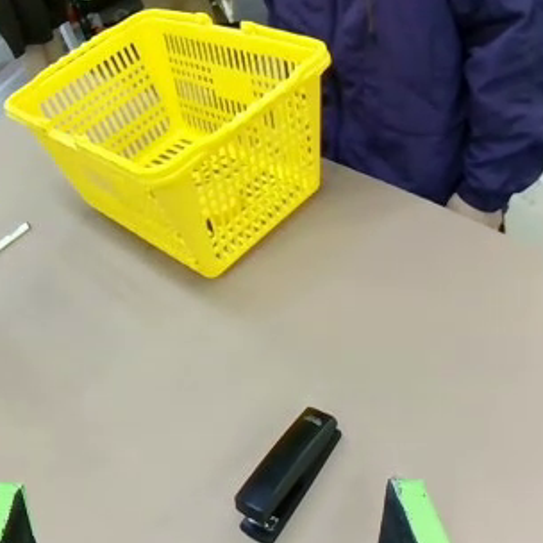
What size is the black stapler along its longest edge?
about 12.0 centimeters
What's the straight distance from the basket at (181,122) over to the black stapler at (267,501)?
about 61.3 centimeters
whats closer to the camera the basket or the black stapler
the black stapler
